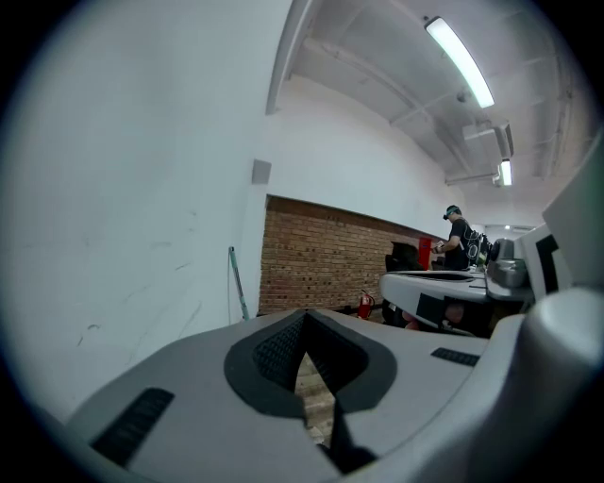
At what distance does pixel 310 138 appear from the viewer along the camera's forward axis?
137.8 centimetres

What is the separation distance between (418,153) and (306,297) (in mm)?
3124

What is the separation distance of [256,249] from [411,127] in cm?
300.1

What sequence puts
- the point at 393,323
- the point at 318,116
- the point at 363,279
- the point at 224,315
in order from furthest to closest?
the point at 363,279, the point at 318,116, the point at 393,323, the point at 224,315

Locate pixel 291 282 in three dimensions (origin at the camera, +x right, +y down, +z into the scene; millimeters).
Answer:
(-145, 496, 1605)

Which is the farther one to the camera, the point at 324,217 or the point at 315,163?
the point at 324,217

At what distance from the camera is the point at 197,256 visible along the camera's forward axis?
0.879ft

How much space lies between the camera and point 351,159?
155.1 centimetres

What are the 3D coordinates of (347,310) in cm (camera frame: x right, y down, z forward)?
(61.2, 99.1, 181.8)

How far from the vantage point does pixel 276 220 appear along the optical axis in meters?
1.50

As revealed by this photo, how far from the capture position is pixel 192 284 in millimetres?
241

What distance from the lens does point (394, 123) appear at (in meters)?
1.67

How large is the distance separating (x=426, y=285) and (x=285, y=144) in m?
1.61

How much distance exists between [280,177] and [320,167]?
457 millimetres

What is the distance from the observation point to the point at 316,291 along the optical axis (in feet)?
5.61

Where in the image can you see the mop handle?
(236, 284)

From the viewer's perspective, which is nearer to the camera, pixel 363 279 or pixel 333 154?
pixel 333 154

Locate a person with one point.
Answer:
(460, 238)

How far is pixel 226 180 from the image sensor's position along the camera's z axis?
1.392 feet
